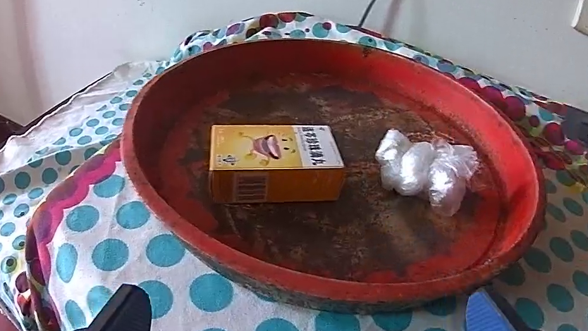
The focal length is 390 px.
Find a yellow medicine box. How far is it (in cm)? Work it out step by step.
Position in the image: (256, 164)
Endpoints: (210, 164), (343, 164)
Size in pixels = 343 − 210 = 133 px
Real size ≈ 8.6 cm
Depth = focal length × real size / size in pixels = 390 × 8.6 / 133 = 25.2 cm
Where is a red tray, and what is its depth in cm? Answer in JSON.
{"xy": [375, 250], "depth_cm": 24.0}
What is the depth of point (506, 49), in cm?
49.1
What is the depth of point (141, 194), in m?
0.198
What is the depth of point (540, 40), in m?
0.463
